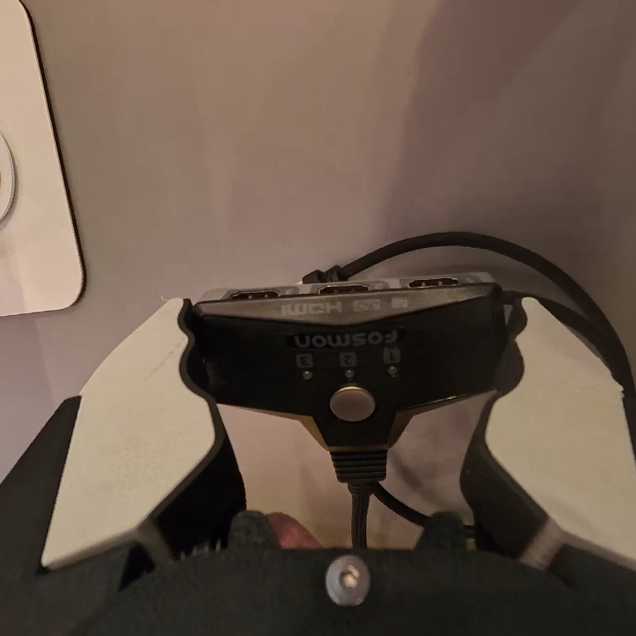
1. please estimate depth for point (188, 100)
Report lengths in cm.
24.8 cm
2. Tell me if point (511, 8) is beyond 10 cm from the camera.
Yes
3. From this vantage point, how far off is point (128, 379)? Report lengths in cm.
9.1 cm
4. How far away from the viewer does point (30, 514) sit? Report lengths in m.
0.065 m
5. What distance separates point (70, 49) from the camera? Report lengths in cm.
27.7 cm
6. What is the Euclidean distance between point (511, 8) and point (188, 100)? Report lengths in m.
0.191 m
